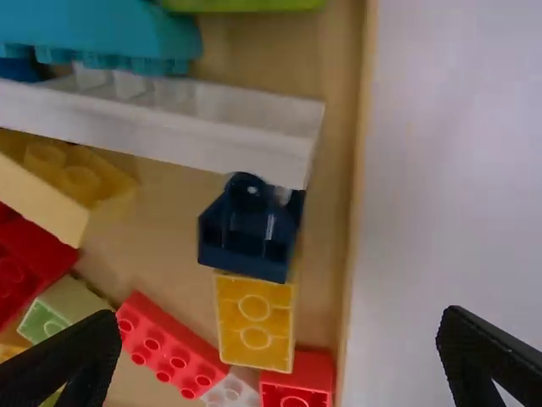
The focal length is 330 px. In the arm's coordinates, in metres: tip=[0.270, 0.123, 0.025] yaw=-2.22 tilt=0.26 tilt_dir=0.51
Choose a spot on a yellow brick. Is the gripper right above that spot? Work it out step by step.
Yellow brick: at (255, 326)
Spot straight below the gripper: (299, 268)
Offset right in the picture ≈ -0.017 m
Offset up in the picture ≈ -0.028 m
Picture right, in the arm's axes = (cos(yaw), sin(yaw)) = (cos(-2.22), sin(-2.22)) = (-0.605, -0.797)
Picture up, in the arm's axes = (-sin(yaw), cos(yaw)) = (0.797, -0.605)
Move = offset right × picture right + offset up × picture up = -0.017 × (-0.605, -0.797) + (-0.028) × (0.797, -0.605) = (-0.012, 0.030) m
Goal = tip + move = (0.270, 0.123) + (-0.012, 0.030) = (0.258, 0.153) m
Length of the move = √((-0.012)² + 0.030²) = 0.032 m
Lined up (within 0.02 m)? 0.032 ≥ 0.02, so no
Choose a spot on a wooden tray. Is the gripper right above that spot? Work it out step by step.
Wooden tray: at (351, 247)
Spot straight below the gripper: (299, 268)
Offset right in the picture ≈ 0.018 m
Offset up in the picture ≈ 0.003 m
Picture right, in the arm's axes = (cos(yaw), sin(yaw)) = (cos(-2.22), sin(-2.22)) = (-0.605, -0.797)
Picture up, in the arm's axes = (-sin(yaw), cos(yaw)) = (0.797, -0.605)
Move = offset right × picture right + offset up × picture up = 0.018 × (-0.605, -0.797) + 0.003 × (0.797, -0.605) = (-0.008, -0.016) m
Goal = tip + move = (0.270, 0.123) + (-0.008, -0.016) = (0.262, 0.107) m
Length of the move = √((-0.008)² + (-0.016)²) = 0.018 m
Lined up (within 0.02 m)? 0.018 < 0.02, so yes
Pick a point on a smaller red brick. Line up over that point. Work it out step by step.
Smaller red brick: at (297, 381)
Spot straight below the gripper: (299, 268)
Offset right in the picture ≈ 0.000 m
Offset up in the picture ≈ -0.059 m
Picture right, in the arm's axes = (cos(yaw), sin(yaw)) = (cos(-2.22), sin(-2.22)) = (-0.605, -0.797)
Picture up, in the arm's axes = (-sin(yaw), cos(yaw)) = (0.797, -0.605)
Move = offset right × picture right + offset up × picture up = 0.000 × (-0.605, -0.797) + (-0.059) × (0.797, -0.605) = (-0.047, 0.036) m
Goal = tip + move = (0.270, 0.123) + (-0.047, 0.036) = (0.223, 0.159) m
Length of the move = √((-0.047)² + 0.036²) = 0.059 m
Lined up before moving (within 0.02 m)? 0.059 ≥ 0.02, so no
